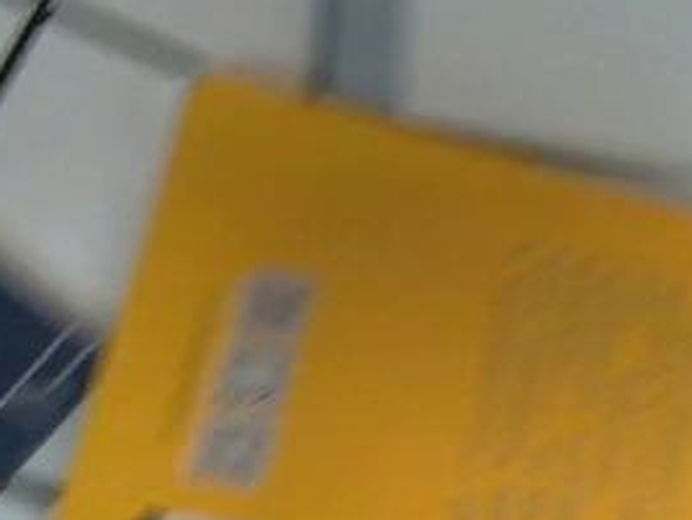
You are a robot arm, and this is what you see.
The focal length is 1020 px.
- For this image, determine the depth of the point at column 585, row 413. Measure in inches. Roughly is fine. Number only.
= 8
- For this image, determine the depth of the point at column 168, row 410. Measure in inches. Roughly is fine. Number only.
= 8
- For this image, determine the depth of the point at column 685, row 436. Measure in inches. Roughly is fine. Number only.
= 8
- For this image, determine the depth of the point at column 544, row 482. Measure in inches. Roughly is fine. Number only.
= 8
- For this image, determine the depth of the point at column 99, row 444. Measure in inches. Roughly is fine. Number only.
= 8
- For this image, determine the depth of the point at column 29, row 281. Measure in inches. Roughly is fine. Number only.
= 9
